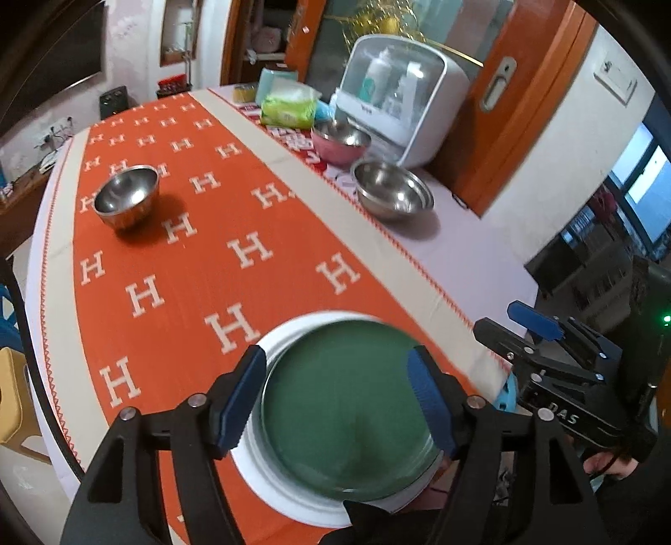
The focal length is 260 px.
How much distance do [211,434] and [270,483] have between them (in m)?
0.164

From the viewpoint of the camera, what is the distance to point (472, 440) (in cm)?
5.6

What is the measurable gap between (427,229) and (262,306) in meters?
0.316

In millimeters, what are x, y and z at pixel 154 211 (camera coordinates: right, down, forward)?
(-274, -111, 314)

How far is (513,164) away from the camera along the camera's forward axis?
40.6 cm

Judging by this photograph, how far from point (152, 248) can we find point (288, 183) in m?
0.244

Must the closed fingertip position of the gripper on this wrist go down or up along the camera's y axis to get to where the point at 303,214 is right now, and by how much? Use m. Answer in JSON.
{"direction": "up", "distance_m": 0.140}

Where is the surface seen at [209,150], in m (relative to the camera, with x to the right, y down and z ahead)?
(-0.249, -0.267, 0.424)

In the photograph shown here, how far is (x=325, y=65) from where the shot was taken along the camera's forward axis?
65.5cm

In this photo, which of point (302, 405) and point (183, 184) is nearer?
point (302, 405)

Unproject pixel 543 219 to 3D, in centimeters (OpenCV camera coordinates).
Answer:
(45.0, -13.9, 41.0)

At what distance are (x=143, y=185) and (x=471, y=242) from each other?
0.587 metres

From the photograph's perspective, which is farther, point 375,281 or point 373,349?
point 375,281

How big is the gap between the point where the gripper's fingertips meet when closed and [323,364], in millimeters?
115

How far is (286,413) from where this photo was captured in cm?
20.5

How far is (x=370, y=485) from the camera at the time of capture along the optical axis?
17.6 cm

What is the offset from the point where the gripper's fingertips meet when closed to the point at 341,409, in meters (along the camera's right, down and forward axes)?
(0.006, 0.081, 0.088)

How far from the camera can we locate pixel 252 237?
330mm

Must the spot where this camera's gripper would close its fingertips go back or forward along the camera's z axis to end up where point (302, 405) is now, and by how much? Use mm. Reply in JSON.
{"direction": "forward", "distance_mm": 83}

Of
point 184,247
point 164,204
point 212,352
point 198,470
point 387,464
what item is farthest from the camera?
point 164,204

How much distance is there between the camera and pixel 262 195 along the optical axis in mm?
380

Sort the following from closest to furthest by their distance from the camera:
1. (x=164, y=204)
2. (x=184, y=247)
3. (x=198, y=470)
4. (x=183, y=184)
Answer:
(x=198, y=470) → (x=184, y=247) → (x=164, y=204) → (x=183, y=184)

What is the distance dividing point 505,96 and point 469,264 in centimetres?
39.0

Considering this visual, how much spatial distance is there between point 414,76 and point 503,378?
0.544 m

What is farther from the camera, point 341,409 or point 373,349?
point 373,349

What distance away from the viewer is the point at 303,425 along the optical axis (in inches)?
8.00

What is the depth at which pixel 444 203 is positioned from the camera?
50.9cm
